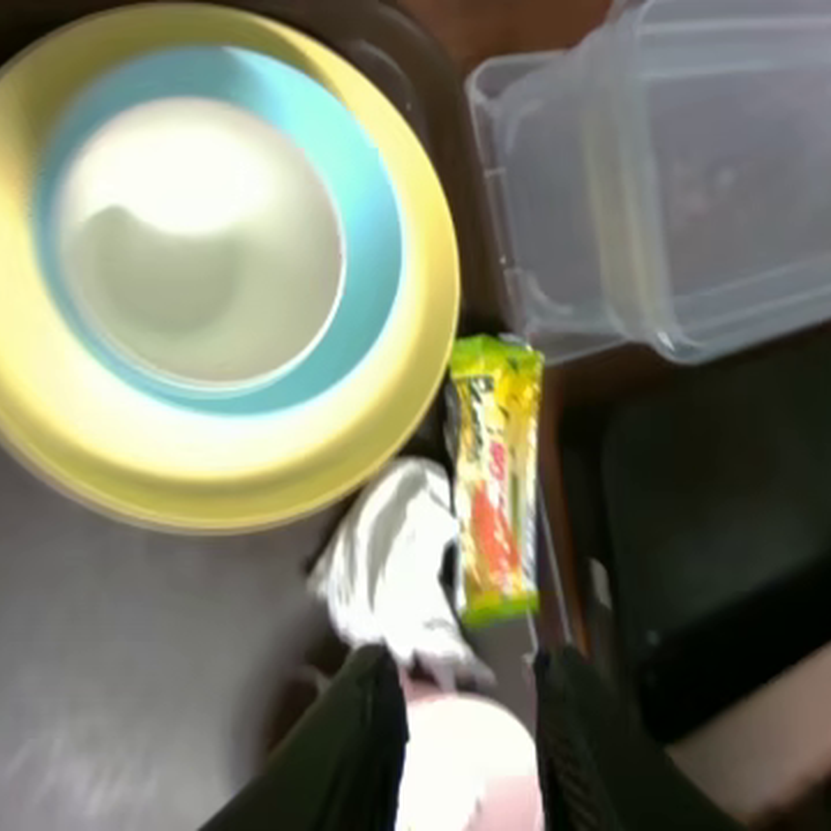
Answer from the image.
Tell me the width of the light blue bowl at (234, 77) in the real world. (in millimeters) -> 129 mm
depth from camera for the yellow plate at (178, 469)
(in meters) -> Around 0.282 m.
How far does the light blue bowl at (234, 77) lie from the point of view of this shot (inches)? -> Somewhere near 10.5 in.
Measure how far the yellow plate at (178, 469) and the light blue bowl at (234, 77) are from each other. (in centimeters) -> About 14.5 cm, straight-line.
